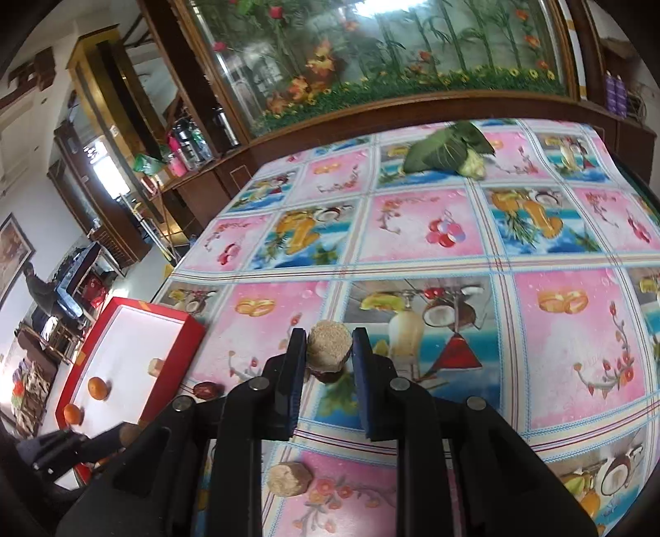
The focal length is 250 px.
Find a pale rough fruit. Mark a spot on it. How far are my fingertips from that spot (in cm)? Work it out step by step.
Where the fingertips would meet: at (329, 342), depth ~ 12.9 cm
Pale rough fruit: at (328, 342), depth ~ 11.9 cm
Forward = object depth - fingertip depth = 11.9 - 12.9 = -1.0 cm
Right of the fingertips ~ 0.0 cm
Down from the fingertips ~ -0.3 cm
Distance = sqrt(forward**2 + right**2 + down**2) = sqrt((-1.0)**2 + 0.0**2 + (-0.3)**2) = 1.0 cm
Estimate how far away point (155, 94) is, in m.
1.981
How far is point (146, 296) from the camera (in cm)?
212.7
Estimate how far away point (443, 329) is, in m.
0.168
